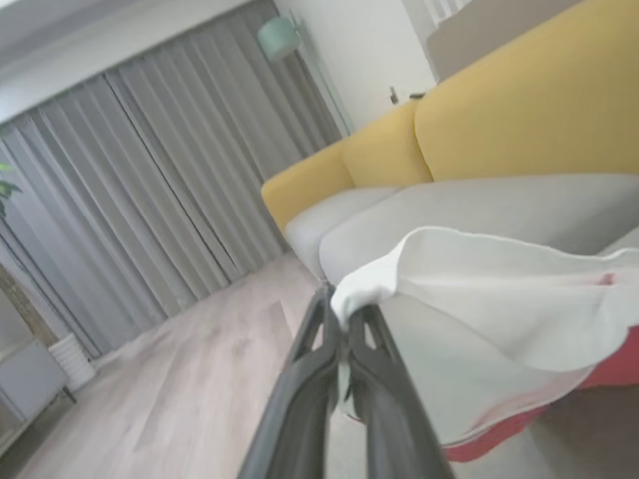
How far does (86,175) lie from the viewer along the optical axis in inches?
135.68

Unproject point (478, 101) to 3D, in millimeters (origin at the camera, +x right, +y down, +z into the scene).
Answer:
(479, -416, 1194)

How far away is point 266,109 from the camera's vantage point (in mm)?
3634

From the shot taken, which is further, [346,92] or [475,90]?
[346,92]

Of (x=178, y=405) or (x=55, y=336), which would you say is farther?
(x=55, y=336)

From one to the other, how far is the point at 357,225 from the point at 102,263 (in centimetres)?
293.3

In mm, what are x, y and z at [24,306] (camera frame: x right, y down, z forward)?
(-2098, 476, 2853)

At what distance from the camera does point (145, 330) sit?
3.624 m

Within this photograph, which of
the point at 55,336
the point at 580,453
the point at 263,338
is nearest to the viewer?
the point at 580,453

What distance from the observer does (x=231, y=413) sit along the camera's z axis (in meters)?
1.403

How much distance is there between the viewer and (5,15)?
2670mm

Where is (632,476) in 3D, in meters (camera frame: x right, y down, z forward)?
(0.196, 0.149, 0.223)

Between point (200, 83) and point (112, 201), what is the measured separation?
4.145 feet

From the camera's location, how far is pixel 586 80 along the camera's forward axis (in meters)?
0.807

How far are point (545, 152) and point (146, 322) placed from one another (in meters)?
3.528

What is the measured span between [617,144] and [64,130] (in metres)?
3.815

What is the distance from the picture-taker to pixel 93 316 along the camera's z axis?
3551 mm

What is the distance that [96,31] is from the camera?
330.3cm

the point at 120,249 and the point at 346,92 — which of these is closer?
the point at 346,92

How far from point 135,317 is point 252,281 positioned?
46.74 inches

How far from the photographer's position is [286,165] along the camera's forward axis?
3.708 metres

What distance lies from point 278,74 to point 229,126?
0.634 meters

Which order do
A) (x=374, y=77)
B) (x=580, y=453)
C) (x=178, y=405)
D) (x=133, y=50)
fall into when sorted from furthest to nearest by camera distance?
(x=133, y=50), (x=374, y=77), (x=178, y=405), (x=580, y=453)
